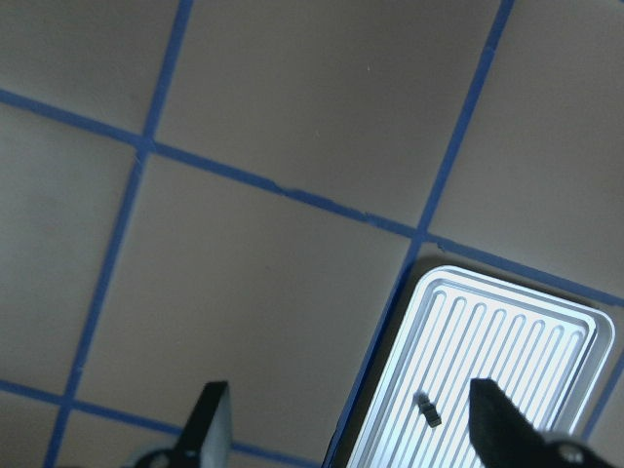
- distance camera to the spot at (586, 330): 423 mm
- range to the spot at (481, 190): 387 mm
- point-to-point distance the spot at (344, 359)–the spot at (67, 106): 311 mm
